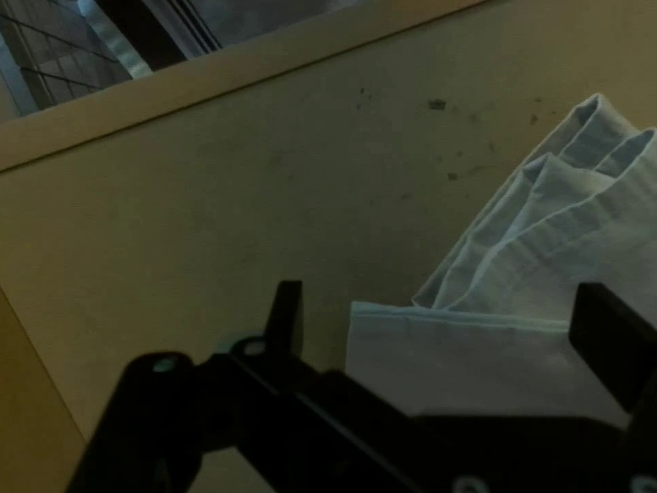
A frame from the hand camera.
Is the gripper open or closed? The gripper is open, with its two fingers spread apart.
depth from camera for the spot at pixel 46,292 Around 20.0 cm
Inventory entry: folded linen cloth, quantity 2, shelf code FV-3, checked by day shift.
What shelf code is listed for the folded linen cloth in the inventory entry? The shelf code listed is FV-3.
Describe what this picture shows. A black gripper is held over a tan wooden-looking surface with a folded pale cloth on the right and part of a wire rack or grid visible at the top left.
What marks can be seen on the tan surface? Small dark specks and scuffs
